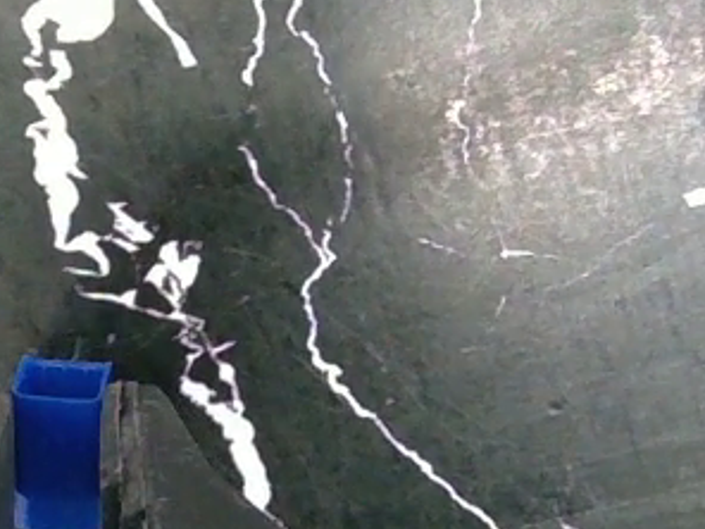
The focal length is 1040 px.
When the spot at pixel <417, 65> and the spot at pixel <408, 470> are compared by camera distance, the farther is the spot at pixel <408, 470>.
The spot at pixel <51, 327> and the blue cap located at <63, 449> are 0.022m apart.
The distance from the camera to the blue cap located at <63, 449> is 0.135m.
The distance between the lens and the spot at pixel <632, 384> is 0.157m.
